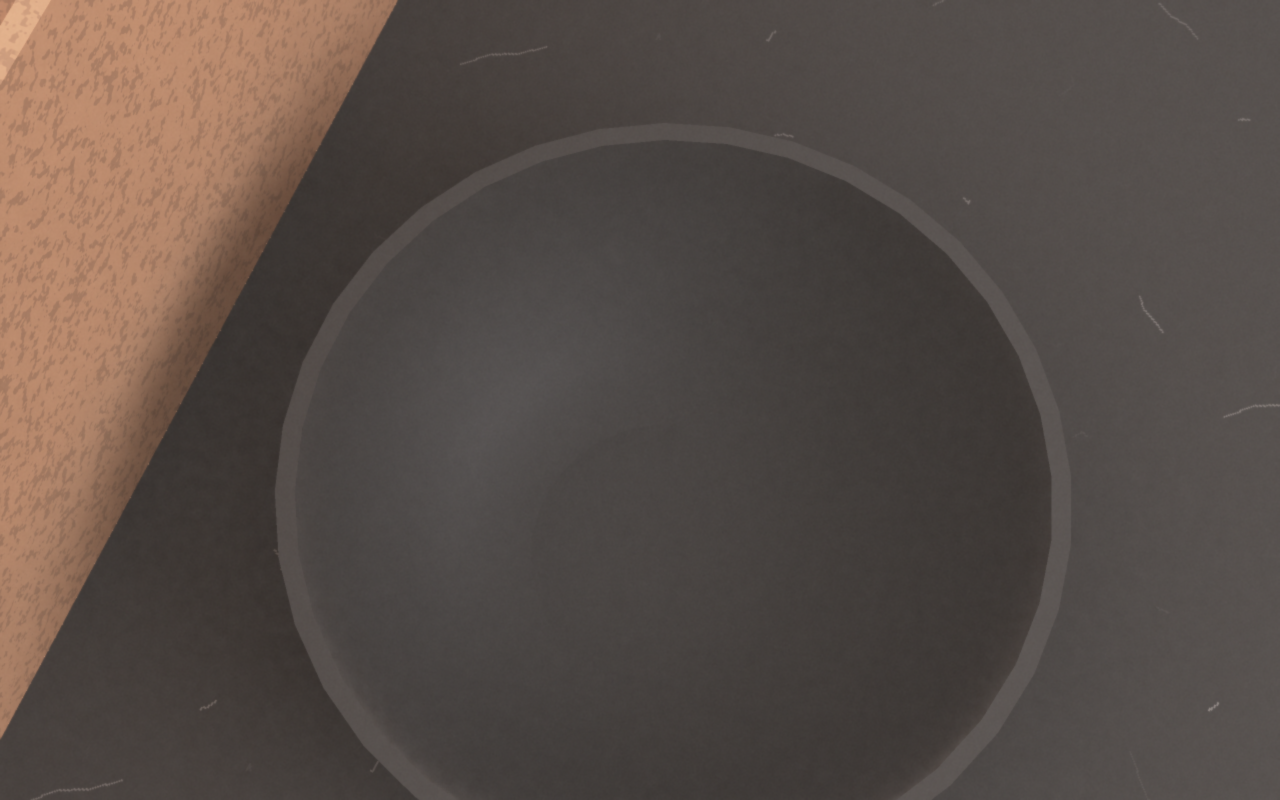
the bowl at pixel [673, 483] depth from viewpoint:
37 centimeters
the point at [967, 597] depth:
35 centimeters
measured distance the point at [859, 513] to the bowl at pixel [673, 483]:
3 centimeters
